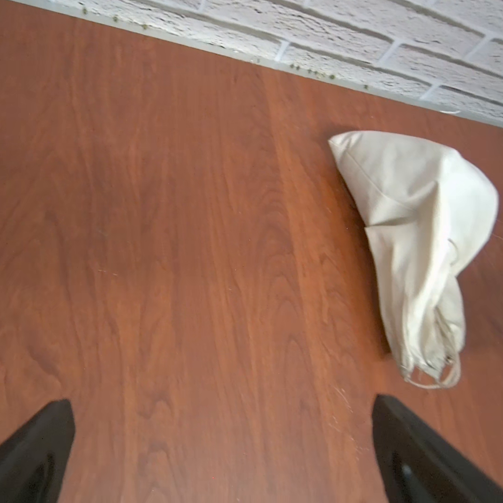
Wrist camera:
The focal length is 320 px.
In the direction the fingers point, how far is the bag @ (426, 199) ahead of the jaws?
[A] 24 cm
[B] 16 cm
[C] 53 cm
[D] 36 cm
A
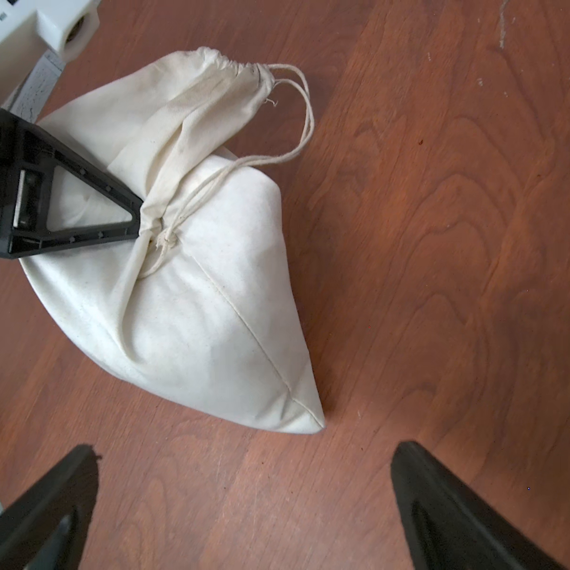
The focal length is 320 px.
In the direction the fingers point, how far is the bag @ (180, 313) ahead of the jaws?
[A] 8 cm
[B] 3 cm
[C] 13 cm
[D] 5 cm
A
